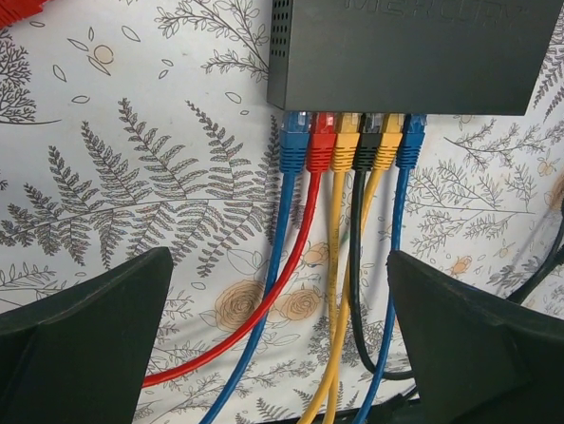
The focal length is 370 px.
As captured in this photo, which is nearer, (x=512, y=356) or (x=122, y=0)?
(x=512, y=356)

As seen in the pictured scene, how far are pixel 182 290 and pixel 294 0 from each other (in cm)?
15.9

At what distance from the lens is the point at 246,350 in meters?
0.228

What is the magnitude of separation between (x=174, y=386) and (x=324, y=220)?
14.7 cm

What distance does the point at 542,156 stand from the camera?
28.5 centimetres

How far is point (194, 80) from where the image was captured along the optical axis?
171 millimetres

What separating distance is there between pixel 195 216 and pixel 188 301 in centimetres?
5.6

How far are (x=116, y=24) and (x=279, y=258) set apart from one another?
0.141 meters

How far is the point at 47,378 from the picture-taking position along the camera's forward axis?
0.238 feet

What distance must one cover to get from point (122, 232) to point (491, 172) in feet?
0.824

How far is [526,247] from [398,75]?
240 mm

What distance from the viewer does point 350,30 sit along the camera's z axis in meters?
0.163

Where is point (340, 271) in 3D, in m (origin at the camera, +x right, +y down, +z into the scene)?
(0.040, 0.041, 0.255)

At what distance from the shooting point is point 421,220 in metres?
0.264

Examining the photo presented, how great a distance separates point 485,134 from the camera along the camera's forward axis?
253 millimetres

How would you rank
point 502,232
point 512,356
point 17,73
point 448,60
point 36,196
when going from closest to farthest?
1. point 512,356
2. point 17,73
3. point 36,196
4. point 448,60
5. point 502,232

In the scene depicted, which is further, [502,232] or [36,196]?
[502,232]

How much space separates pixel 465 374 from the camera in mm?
87

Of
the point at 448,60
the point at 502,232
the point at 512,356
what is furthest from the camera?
the point at 502,232

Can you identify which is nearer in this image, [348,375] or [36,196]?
[36,196]

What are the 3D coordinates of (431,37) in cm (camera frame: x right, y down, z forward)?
(7.2, -8.4, 17.8)

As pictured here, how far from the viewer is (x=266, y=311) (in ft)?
0.725

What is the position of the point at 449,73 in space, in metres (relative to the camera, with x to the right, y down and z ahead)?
(0.086, -0.071, 0.190)
